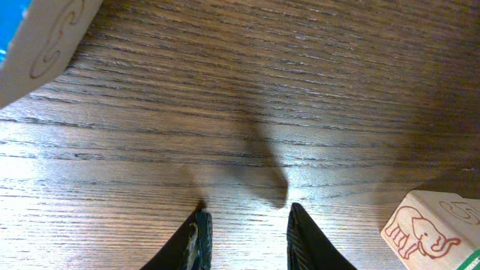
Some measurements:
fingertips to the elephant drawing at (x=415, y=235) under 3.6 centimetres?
No
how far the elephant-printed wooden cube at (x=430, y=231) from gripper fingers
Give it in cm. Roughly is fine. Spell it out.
Eight centimetres
